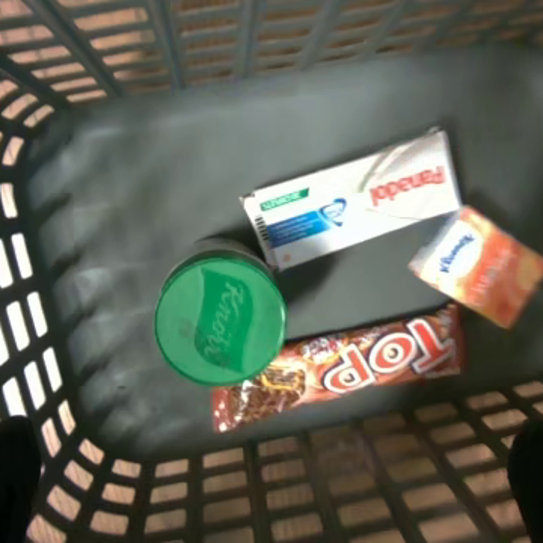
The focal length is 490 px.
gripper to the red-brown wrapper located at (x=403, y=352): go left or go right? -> right
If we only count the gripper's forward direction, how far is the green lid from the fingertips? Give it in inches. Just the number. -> 4.3
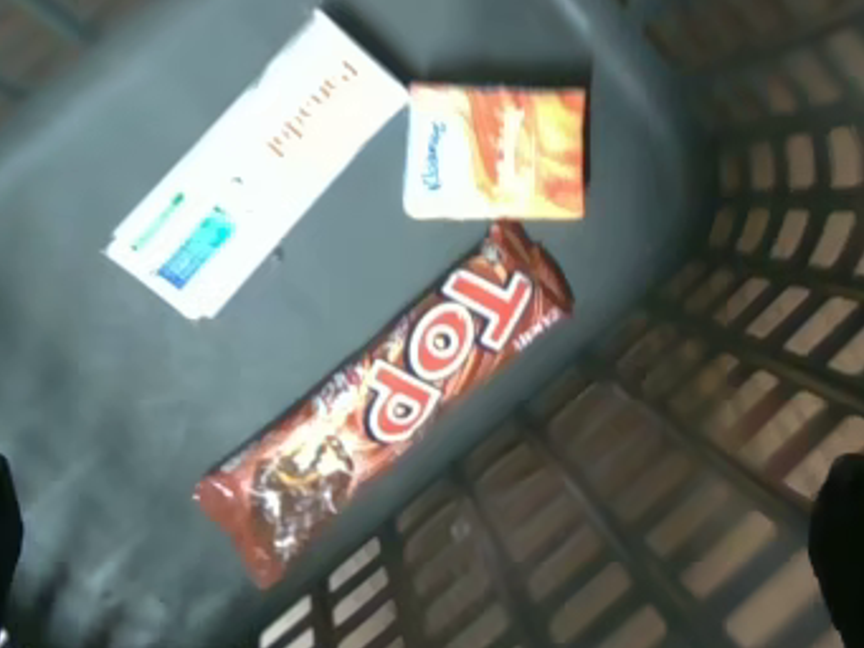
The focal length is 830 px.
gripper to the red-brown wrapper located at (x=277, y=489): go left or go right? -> left
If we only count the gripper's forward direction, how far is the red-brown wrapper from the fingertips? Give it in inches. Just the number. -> 7.2
